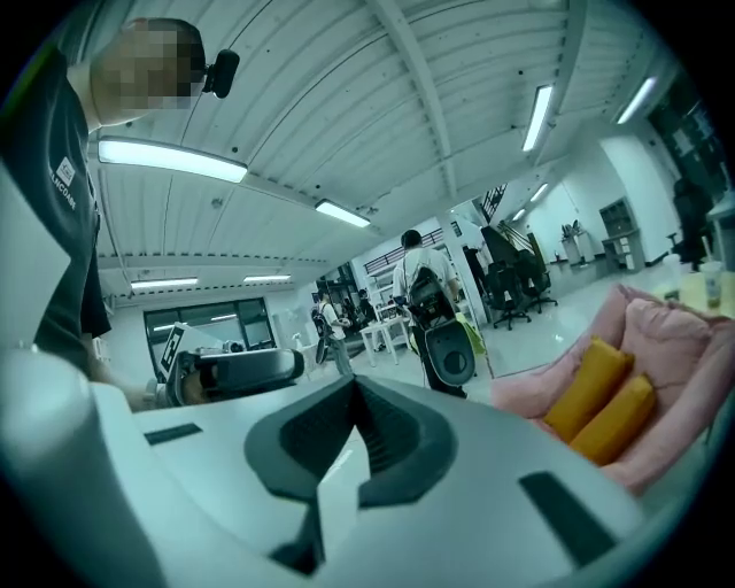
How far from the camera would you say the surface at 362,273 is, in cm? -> 421.0
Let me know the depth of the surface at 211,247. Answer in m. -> 2.334
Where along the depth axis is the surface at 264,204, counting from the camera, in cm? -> 201.4
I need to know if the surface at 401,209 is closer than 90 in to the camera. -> No
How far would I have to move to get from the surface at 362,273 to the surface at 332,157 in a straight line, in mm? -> 2753
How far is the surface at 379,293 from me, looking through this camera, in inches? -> 153.2
